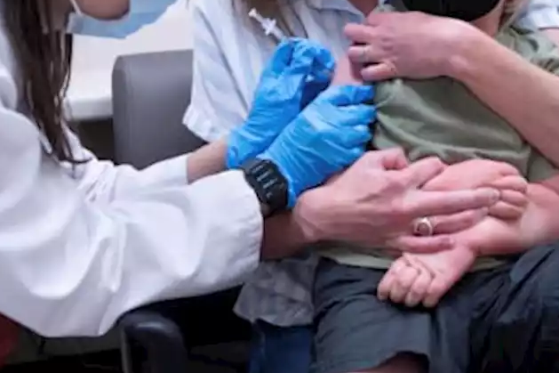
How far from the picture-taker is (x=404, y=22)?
115 cm

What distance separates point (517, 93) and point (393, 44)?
7.3 inches

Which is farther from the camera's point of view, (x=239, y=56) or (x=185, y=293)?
(x=239, y=56)

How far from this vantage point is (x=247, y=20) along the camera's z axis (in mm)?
1297

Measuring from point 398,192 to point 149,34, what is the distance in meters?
1.02

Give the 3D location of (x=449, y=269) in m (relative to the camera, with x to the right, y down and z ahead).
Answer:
(0.22, 0.10, 1.04)

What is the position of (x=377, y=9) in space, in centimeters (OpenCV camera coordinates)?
(16, -29, 127)

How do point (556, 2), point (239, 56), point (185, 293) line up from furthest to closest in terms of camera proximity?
point (556, 2) → point (239, 56) → point (185, 293)

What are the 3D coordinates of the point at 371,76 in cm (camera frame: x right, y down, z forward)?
(14, -17, 117)

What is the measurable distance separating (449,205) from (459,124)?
0.47 ft

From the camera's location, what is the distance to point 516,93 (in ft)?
3.62

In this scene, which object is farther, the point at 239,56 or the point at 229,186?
the point at 239,56

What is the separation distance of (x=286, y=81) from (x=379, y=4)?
0.79 ft

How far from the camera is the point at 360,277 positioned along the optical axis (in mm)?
1098

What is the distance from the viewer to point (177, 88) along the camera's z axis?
139 cm

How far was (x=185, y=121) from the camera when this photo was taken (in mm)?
1339

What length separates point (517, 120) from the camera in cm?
113

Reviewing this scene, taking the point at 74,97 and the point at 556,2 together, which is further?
the point at 556,2

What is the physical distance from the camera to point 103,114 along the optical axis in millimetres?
1512

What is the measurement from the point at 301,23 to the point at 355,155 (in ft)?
0.97

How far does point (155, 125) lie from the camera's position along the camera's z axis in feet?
4.52

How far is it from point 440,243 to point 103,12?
55cm

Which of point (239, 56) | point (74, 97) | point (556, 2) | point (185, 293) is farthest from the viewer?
point (556, 2)
